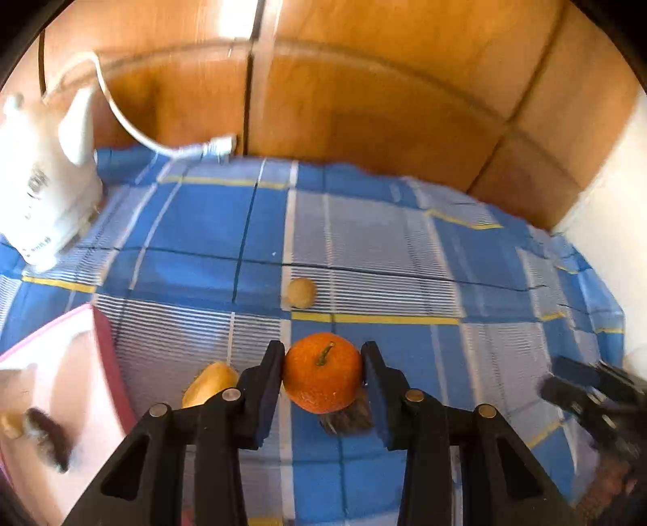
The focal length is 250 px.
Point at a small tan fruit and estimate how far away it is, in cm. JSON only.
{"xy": [301, 292], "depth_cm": 18.3}
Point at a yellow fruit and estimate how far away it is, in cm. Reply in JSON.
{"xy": [210, 384], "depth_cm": 12.3}
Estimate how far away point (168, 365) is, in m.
0.143
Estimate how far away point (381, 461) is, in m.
0.139
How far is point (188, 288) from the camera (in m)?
0.177
